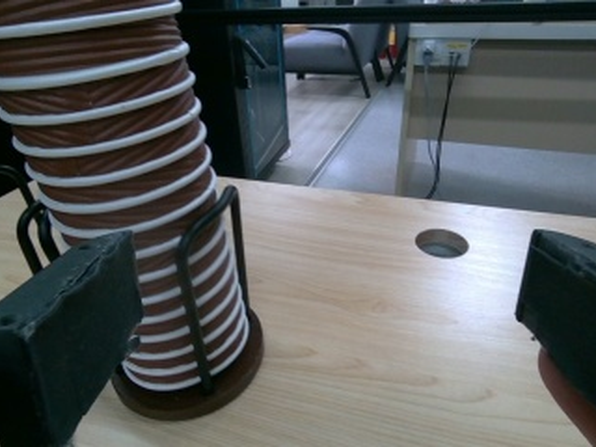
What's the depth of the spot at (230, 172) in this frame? 162 centimeters
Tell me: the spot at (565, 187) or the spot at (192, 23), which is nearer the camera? the spot at (192, 23)
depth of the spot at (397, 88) 343 centimeters
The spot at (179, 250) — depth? 20 centimeters
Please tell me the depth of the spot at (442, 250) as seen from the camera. 39 centimeters
